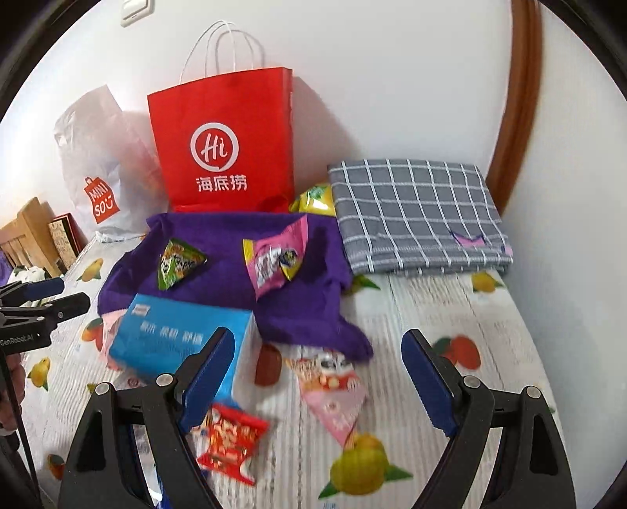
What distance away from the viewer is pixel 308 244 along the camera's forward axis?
36.8cm

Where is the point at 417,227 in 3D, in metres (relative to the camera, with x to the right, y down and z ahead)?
(0.162, -0.065, 0.369)

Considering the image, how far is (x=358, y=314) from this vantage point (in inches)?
11.38

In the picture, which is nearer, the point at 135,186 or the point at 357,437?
the point at 357,437

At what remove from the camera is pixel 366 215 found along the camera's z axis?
0.36 m

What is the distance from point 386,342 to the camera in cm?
26.1

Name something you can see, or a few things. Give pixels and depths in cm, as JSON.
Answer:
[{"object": "fruit-print cover", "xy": [451, 313], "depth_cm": 29.0}]

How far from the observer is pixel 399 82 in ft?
1.07

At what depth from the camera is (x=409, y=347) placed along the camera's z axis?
9.8 cm

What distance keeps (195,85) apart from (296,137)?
0.22 meters

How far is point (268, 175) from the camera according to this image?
35.2cm

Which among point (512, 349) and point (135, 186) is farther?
point (135, 186)

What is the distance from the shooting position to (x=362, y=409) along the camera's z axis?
0.20 m

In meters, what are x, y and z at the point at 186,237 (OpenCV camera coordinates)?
(-0.235, -0.052, 0.383)

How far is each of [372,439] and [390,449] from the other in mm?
22

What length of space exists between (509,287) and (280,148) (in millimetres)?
563

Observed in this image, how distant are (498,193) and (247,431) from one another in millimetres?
638
